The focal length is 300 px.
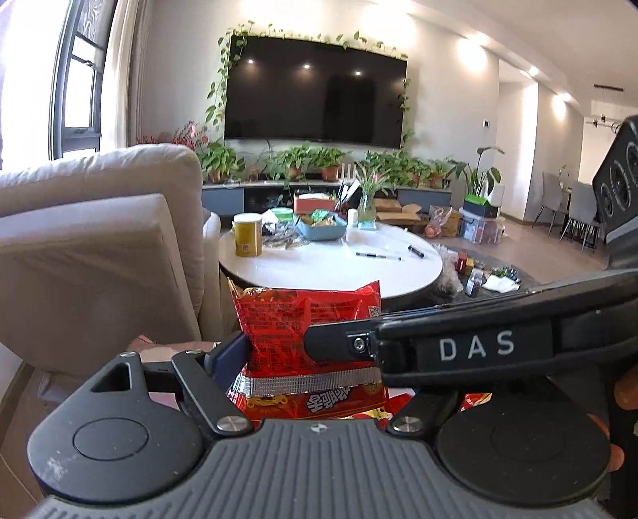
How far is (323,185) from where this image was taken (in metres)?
2.333

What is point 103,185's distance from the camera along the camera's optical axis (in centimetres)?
34.8

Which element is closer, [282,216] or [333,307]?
[333,307]

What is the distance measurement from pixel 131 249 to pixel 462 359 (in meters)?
0.378

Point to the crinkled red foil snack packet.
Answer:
(307, 319)

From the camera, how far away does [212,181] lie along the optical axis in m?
2.149

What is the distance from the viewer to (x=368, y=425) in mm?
61

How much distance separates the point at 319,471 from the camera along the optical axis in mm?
47

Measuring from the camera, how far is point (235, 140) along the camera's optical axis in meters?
2.224

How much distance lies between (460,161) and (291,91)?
1.874 m

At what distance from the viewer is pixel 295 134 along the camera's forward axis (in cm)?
232.8

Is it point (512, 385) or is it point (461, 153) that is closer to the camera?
point (512, 385)

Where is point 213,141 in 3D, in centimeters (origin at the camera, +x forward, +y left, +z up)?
(215.1, 84.8, 100.9)

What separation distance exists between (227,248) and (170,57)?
79.46 inches

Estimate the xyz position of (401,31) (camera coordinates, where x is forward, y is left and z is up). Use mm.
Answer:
(2153, -810, 2292)

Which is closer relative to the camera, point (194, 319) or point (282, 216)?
point (194, 319)

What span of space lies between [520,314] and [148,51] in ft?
9.066

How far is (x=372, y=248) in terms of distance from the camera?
3.323 feet
